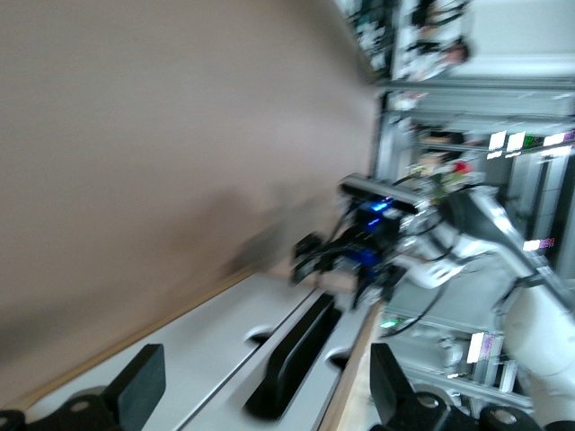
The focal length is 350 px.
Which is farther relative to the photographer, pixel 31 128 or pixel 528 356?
pixel 528 356

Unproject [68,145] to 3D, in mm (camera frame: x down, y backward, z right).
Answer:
(-54, -250, -161)

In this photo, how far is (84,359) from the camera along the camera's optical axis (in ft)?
0.955

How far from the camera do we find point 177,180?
36.7cm

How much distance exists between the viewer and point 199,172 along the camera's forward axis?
399mm

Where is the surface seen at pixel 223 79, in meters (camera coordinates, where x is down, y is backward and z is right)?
(-0.167, -0.414, -0.080)

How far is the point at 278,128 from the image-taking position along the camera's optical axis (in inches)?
22.92

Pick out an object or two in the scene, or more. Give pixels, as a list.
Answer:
- handle [293, 360]

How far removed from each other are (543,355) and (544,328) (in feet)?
0.169

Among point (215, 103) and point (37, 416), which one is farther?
point (215, 103)

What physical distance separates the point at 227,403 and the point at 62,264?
16.4 cm

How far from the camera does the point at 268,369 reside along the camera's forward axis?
269mm

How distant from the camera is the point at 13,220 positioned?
223 millimetres

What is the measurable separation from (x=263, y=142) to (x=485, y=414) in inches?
19.01

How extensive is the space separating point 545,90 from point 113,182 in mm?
1443

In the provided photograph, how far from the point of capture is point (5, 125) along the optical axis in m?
0.212

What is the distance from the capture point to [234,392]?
277 millimetres

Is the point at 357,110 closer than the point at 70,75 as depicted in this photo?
No
